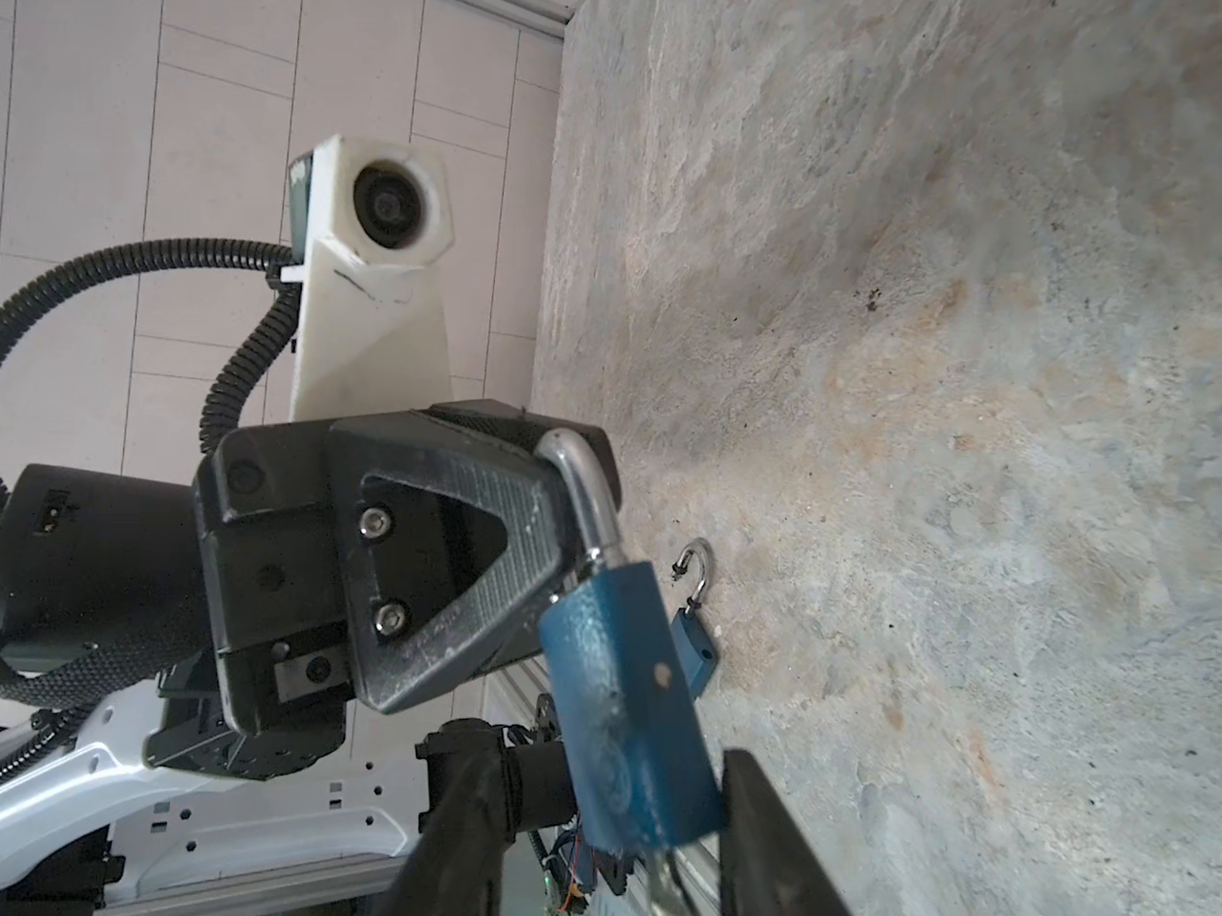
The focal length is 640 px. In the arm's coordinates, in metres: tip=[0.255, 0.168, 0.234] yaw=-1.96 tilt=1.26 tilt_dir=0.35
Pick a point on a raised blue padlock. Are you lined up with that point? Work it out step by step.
Raised blue padlock: at (630, 700)
Spot straight below the gripper: (632, 788)
Offset right in the picture: about 0.002 m
Offset up in the picture: about 0.012 m
Picture right, in the arm's axes = (cos(yaw), sin(yaw)) = (cos(-1.96), sin(-1.96)) = (-0.379, -0.925)
Picture up, in the arm's axes = (-sin(yaw), cos(yaw)) = (0.925, -0.379)
Move = offset right * picture right + offset up * picture up = 0.002 * (-0.379, -0.925) + 0.012 * (0.925, -0.379) = (0.010, -0.006) m
New position = tip + move = (0.255, 0.168) + (0.010, -0.006) = (0.265, 0.162) m
Distance to move = sqrt(0.010^2 + (-0.006)^2) = 0.012 m
Lined up (within 0.02 m)? 0.012 < 0.02, so yes
